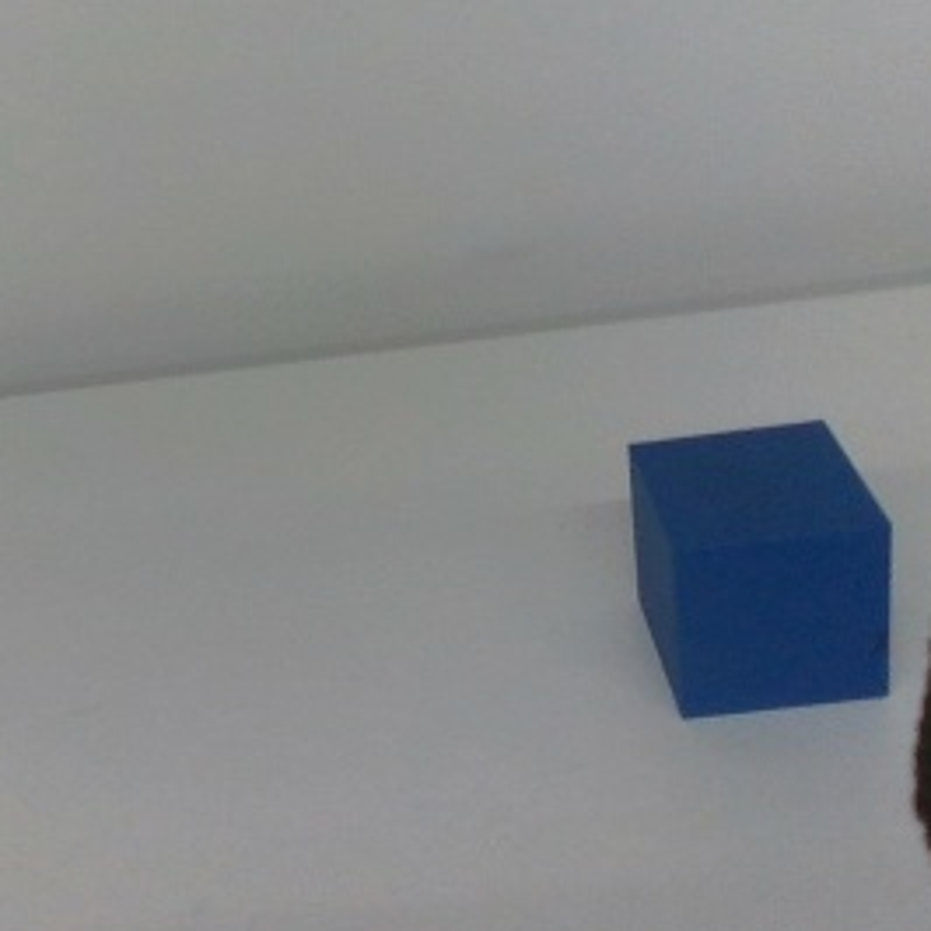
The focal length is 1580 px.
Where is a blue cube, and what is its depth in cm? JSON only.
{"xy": [761, 565], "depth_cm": 37.0}
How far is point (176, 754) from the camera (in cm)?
40.7
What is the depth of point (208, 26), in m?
0.591
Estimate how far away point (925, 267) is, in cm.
63.0
